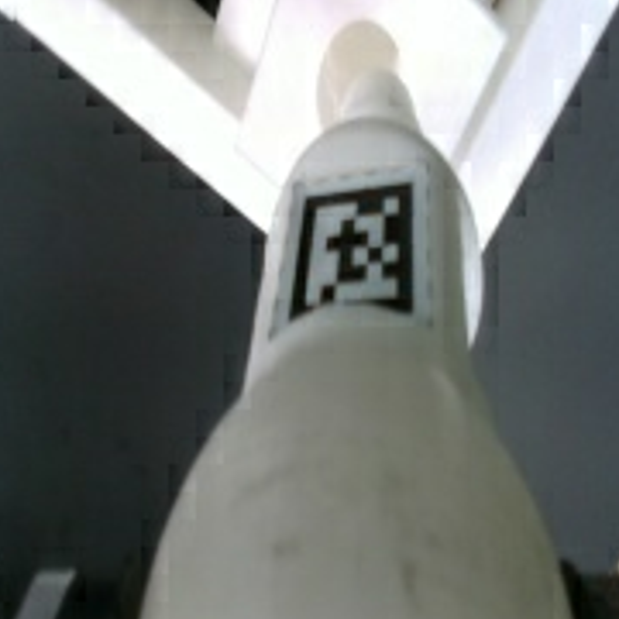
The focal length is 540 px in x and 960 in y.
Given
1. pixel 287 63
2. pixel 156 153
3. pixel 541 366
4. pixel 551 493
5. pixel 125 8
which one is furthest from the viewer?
pixel 551 493

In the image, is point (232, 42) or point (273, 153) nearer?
point (273, 153)

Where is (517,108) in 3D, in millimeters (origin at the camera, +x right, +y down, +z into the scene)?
(69, -38, 182)

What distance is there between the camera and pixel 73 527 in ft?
1.131

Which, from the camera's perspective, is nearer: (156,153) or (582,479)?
(156,153)

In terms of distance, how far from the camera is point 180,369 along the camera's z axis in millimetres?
287

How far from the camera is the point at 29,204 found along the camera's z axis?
0.256 m

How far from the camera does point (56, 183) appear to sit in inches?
9.85

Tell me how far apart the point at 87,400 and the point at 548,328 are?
240mm

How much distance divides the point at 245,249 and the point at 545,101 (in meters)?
0.133

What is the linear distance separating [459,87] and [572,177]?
0.103m

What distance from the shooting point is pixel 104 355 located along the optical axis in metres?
0.288

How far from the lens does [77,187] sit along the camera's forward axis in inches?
9.85

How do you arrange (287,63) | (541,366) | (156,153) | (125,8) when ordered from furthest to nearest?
1. (541,366)
2. (156,153)
3. (125,8)
4. (287,63)

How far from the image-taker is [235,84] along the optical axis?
0.679 ft

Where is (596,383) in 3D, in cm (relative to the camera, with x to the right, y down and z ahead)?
(14.0, 2.0, 26.6)

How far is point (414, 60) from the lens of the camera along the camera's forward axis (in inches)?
5.85

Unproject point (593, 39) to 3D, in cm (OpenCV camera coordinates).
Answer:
(8.8, -4.7, 17.0)

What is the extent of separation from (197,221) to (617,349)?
0.655 ft

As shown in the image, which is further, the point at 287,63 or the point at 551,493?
the point at 551,493

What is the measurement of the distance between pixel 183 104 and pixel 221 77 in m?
0.017

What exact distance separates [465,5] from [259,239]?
12.9 centimetres

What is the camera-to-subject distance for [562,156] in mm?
224
